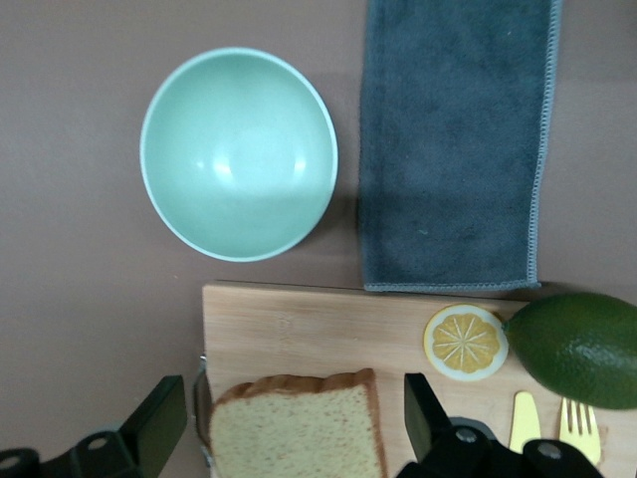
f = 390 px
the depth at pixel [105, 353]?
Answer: Approximately 35.5 centimeters.
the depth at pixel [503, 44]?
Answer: Approximately 25.0 centimeters.
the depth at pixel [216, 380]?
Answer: Approximately 32.8 centimeters.
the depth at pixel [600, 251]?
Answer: Approximately 26.4 centimeters.
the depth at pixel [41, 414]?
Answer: Approximately 38.2 centimeters.
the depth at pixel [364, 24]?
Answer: Approximately 26.7 centimeters.
